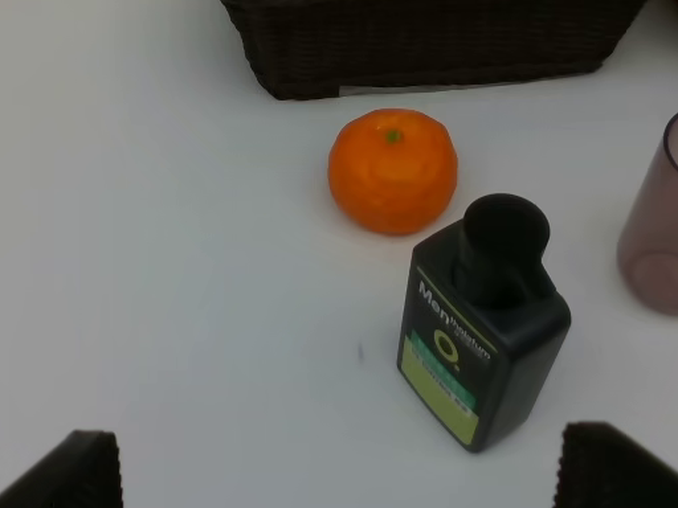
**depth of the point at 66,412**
I'd estimate 39.4 centimeters.

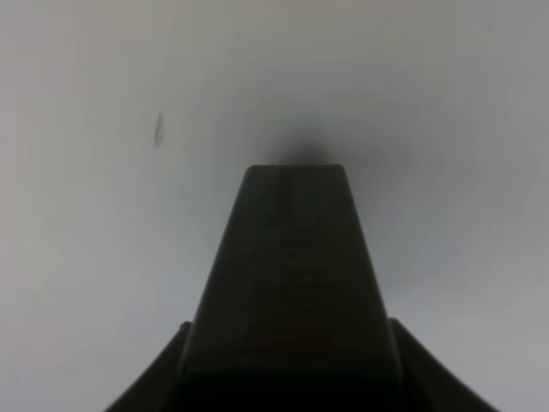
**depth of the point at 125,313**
I'd estimate 21.3 centimeters.

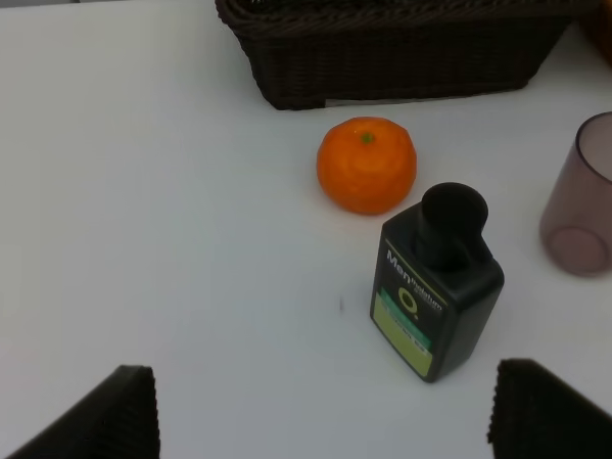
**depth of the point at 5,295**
I'd estimate 42.1 centimeters.

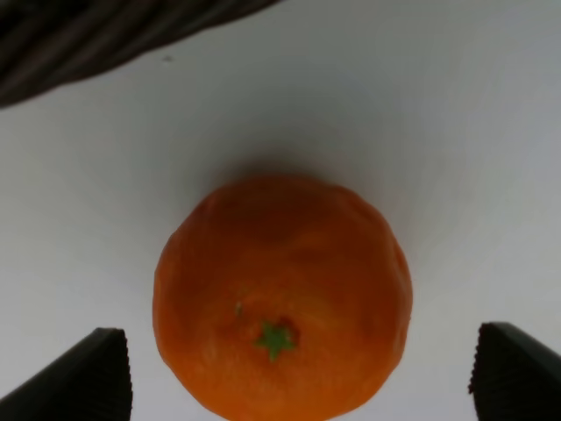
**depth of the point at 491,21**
I'd estimate 15.6 centimeters.

